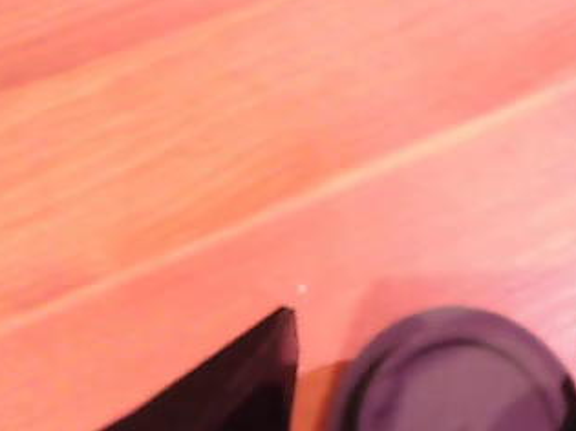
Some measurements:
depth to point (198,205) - 0.171 m.
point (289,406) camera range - 0.128 m.
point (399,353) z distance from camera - 0.118 m.
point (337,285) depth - 0.163 m.
